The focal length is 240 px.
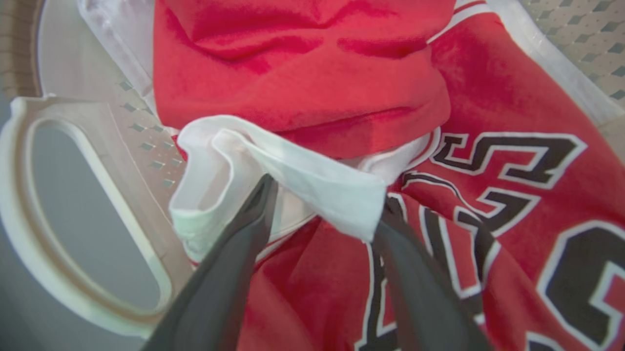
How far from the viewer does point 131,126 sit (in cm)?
13.1

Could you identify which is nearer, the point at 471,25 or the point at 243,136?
the point at 243,136

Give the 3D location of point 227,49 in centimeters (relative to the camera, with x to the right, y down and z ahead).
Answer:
(-3.9, -5.4, 10.8)

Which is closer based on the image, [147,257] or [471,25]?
[147,257]

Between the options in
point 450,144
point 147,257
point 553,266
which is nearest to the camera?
point 553,266

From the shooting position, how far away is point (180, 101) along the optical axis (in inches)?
4.20

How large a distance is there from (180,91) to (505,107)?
160 millimetres

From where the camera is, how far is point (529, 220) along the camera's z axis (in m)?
0.09

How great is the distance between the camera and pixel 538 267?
0.271 ft

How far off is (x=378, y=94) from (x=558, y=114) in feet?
0.27

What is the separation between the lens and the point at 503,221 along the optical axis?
100 millimetres

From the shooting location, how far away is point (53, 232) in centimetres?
8.2

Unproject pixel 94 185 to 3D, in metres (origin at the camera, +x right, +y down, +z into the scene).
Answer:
(-0.098, 0.008, 0.103)

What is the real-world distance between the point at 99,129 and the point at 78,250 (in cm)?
6.1

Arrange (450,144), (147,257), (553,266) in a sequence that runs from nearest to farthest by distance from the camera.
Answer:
(553,266) < (147,257) < (450,144)

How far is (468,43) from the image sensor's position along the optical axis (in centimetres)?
14.6

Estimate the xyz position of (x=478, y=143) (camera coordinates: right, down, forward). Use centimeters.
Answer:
(8.6, -1.3, 12.2)

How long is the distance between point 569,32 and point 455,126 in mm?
107

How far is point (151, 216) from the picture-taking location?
0.12m

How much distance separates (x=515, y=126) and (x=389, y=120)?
6.2cm

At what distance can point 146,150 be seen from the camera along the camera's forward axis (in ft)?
0.45

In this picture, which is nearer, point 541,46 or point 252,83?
point 252,83
